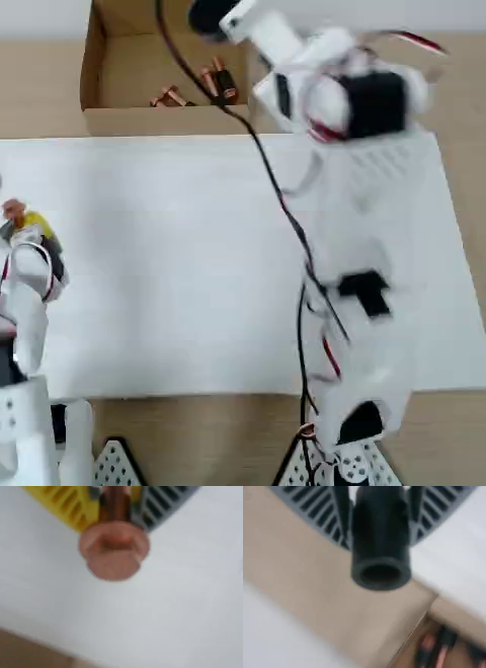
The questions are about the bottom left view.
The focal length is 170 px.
Operator: How much distance separates the camera from the spot at column 44, row 623?
Robot: 24.1 cm.
Operator: Distance from camera to the spot at column 65, row 626: does it exceed 42 cm?
Robot: Nope.
Operator: Is the separation between the spot at column 154, row 636 and the camera under 39 cm?
Robot: Yep.
Operator: Camera distance of the spot at column 23, row 566?
Robot: 22.2 cm.
